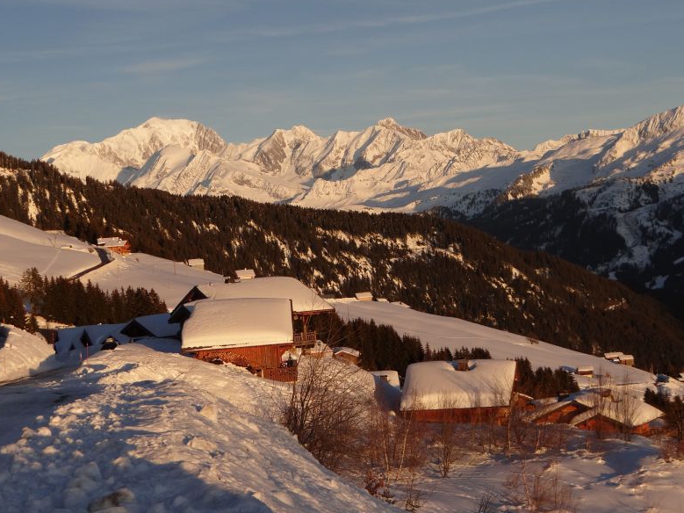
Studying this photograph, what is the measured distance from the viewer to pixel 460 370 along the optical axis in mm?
61578

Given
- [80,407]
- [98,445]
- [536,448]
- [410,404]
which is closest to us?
[98,445]

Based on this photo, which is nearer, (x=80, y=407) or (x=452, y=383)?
(x=80, y=407)

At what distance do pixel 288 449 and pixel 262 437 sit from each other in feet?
3.18

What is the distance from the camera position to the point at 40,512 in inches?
528

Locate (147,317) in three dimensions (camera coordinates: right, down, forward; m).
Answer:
(-16.11, 5.07, 66.44)

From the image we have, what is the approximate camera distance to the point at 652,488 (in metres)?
37.9

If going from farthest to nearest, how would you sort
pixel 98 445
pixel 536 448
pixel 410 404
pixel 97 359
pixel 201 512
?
pixel 410 404
pixel 536 448
pixel 97 359
pixel 98 445
pixel 201 512

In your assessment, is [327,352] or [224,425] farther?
[327,352]

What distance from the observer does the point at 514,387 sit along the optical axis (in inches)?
2411

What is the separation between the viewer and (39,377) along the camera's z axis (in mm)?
30500

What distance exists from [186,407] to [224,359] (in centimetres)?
2735

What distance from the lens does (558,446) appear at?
4870cm

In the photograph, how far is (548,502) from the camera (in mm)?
33639

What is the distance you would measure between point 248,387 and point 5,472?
1687 cm

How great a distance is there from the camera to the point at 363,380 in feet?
173

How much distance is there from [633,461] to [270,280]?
3205cm

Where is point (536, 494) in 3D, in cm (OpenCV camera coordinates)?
(802, 978, 3292)

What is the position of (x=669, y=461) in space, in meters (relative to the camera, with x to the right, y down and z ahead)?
(17.34, 10.86, 42.35)

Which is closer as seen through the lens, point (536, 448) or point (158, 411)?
point (158, 411)

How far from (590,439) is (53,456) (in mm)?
42680

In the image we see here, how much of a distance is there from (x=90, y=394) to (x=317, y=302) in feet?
135

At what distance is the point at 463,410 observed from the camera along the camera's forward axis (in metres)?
56.8
